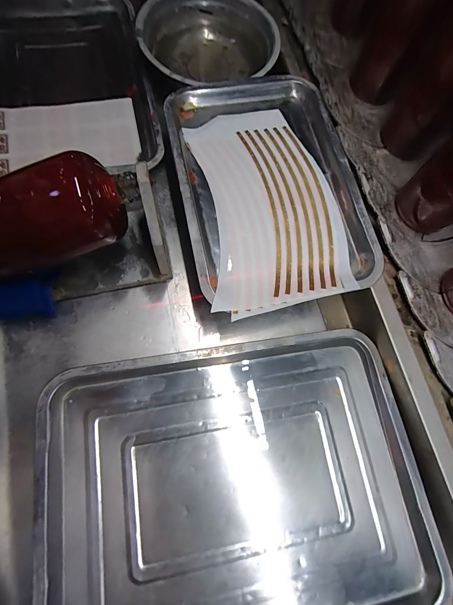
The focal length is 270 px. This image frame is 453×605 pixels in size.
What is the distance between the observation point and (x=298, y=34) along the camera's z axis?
1.366 ft

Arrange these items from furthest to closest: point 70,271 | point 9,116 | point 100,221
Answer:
1. point 9,116
2. point 70,271
3. point 100,221

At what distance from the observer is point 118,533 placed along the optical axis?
26.1cm

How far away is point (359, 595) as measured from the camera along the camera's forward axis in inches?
10.47

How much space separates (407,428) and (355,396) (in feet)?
0.198

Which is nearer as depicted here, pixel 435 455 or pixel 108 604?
pixel 108 604

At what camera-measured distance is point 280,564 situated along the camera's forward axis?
0.883 ft

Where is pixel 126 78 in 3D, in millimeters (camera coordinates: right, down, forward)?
(-150, -336, 405)

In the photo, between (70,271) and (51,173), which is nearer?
(51,173)

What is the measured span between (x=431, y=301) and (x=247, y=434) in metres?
0.274

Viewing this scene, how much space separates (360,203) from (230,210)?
0.151 meters

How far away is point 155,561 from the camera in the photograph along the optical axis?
0.259 m

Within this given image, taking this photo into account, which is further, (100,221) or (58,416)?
(58,416)

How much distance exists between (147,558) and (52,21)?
2.384ft

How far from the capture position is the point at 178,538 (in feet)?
0.876

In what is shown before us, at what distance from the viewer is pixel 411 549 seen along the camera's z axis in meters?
0.279

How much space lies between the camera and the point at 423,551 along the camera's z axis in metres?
0.275

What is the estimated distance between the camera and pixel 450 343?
325 millimetres

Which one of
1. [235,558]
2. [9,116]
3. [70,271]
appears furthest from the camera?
[9,116]

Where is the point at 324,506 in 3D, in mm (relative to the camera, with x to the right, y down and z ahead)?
(104, 217, 288)

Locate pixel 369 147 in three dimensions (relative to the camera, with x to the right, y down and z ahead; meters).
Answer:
(0.202, -0.220, 0.387)

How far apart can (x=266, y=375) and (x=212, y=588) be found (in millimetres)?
208

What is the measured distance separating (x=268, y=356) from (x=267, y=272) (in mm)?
102
